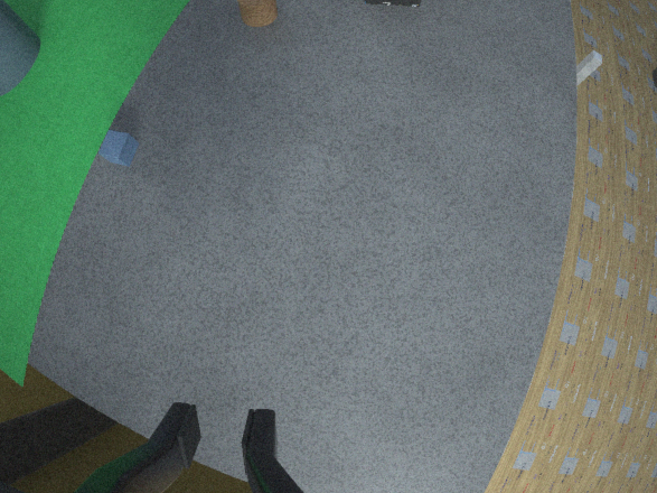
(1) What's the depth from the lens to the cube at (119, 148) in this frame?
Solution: Relative to the camera, the cube at (119, 148) sits at a depth of 8.0 inches.
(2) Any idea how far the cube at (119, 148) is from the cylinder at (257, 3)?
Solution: Taking depth into account, the cube at (119, 148) and the cylinder at (257, 3) are 5.6 inches apart.
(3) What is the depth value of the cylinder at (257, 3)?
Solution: The cylinder at (257, 3) lies at roughly 8.6 inches from the camera.
